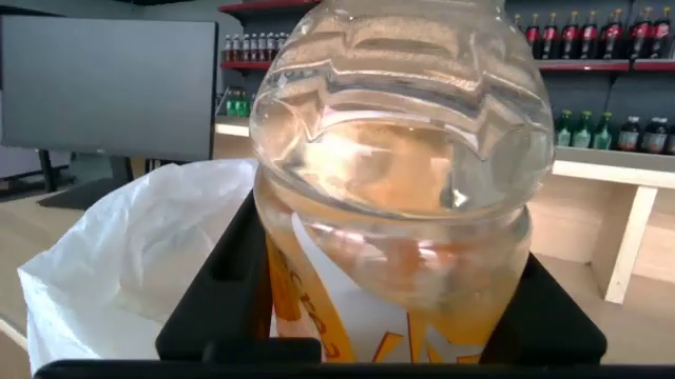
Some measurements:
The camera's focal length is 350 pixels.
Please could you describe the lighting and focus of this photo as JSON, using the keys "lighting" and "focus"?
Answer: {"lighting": "bright indoor light", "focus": "somewhat soft overall"}
need distance pixel (664, 27) to the bag at pixel (128, 253)
Give it in cm.
Answer: 197.3cm.
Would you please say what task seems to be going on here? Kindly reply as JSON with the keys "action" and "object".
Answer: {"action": "holding or handling with a gripper", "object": "clear plastic container with an orange and white label"}
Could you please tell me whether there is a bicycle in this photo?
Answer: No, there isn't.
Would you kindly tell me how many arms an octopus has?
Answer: Eight arms.
When you look at this photo, can you tell me which of the two, the bag at pixel (128, 253) or pixel (161, 104), is positioned farther away from the camera that took it?
Answer: Pixel (161, 104).
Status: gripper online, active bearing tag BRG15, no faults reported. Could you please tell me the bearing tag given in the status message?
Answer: BRG15
